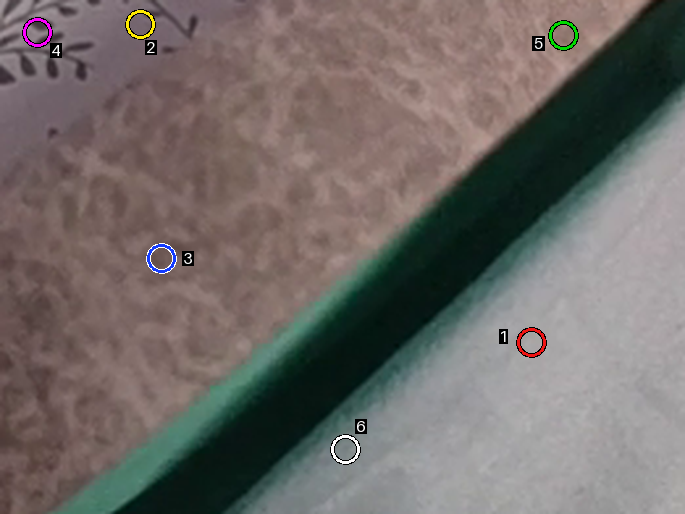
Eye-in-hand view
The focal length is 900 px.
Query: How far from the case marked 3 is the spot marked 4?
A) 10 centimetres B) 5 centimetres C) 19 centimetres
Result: A)
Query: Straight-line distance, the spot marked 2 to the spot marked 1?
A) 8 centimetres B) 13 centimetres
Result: A)
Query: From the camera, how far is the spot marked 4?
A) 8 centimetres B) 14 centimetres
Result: B)
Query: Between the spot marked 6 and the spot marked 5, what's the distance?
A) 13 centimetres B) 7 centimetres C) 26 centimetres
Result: B)
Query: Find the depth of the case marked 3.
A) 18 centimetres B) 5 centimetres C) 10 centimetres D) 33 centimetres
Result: B)
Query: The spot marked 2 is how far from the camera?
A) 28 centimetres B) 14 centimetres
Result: B)
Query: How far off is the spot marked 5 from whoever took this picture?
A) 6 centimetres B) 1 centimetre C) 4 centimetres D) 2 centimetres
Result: A)
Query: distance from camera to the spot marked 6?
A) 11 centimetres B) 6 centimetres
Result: A)
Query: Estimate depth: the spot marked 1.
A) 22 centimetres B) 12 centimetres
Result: B)
